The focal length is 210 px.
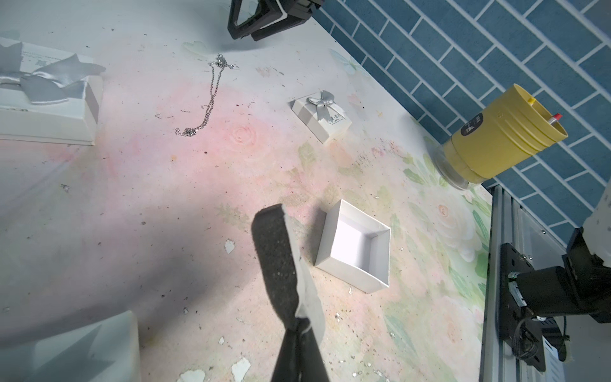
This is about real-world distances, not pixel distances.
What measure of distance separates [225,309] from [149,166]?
5.60 inches

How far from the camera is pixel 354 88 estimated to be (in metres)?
0.46

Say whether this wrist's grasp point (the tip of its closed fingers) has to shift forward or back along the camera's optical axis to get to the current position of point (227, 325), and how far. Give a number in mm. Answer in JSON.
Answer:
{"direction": "forward", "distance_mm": 76}

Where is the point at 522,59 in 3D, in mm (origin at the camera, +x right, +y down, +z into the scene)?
(445, -270, 426)

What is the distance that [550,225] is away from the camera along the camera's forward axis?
20.96 inches

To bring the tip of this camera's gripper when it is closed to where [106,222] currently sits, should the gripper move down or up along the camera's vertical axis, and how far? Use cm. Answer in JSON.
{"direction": "up", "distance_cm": 3.8}

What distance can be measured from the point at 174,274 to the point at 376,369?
0.20 metres

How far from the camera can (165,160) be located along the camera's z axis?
0.21 metres

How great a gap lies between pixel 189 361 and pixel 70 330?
0.08 meters

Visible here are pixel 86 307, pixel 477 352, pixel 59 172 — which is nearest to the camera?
pixel 86 307

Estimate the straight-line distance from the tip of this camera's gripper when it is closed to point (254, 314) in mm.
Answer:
102

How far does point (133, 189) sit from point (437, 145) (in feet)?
1.93

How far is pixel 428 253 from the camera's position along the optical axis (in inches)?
12.44

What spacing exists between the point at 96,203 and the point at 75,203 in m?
0.01

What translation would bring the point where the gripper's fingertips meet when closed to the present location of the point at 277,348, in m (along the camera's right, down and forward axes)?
(-0.017, 0.061, 0.083)

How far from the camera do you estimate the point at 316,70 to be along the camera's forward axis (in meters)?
0.42

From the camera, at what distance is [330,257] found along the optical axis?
20.5 centimetres

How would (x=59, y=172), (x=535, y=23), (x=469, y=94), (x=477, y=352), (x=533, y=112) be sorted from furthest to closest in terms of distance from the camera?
(x=469, y=94)
(x=535, y=23)
(x=533, y=112)
(x=477, y=352)
(x=59, y=172)

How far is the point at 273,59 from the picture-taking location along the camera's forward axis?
14.78 inches

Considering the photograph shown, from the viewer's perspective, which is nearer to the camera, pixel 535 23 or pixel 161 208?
pixel 161 208

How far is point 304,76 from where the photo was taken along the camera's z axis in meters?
0.39

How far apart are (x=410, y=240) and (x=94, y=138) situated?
380 millimetres

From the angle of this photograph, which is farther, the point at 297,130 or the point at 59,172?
the point at 297,130

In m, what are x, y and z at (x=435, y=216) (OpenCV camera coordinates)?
(0.236, 0.020, 0.368)

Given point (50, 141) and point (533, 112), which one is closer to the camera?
point (50, 141)

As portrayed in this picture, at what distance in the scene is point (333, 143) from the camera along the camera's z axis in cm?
33.8

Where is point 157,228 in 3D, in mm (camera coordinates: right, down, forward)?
(-120, 19, 182)
